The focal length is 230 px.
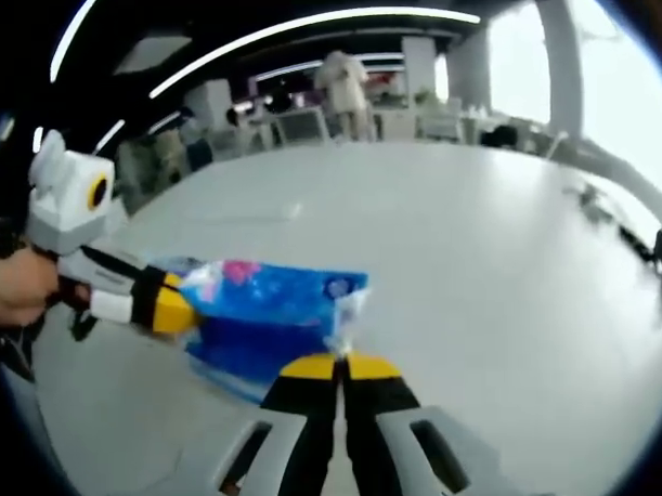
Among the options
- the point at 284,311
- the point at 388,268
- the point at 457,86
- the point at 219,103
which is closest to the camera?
the point at 284,311

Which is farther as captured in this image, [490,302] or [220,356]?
[490,302]

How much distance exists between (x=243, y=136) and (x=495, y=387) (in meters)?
3.072

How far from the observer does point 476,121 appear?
207.4 cm

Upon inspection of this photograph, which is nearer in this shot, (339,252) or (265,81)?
(339,252)

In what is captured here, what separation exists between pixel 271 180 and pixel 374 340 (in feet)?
1.622

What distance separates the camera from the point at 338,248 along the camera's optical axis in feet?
0.931

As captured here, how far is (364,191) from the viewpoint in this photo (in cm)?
41.7

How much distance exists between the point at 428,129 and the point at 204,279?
3004mm

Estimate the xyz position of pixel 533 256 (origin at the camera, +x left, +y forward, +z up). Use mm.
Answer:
(-263, 213, -9)

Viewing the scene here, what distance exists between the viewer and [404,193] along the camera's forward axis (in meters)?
0.389

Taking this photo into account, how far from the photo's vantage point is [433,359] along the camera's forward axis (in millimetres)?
150

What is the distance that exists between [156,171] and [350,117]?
4.076m

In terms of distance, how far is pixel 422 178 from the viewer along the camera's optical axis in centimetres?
44.3

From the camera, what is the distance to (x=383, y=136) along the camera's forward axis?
8.630ft

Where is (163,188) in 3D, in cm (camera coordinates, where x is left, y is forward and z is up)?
(346.3, 371.0, 123.1)

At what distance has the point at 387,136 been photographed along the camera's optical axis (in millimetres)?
2616

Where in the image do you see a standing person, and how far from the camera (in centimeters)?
[342,81], 192.4 centimeters
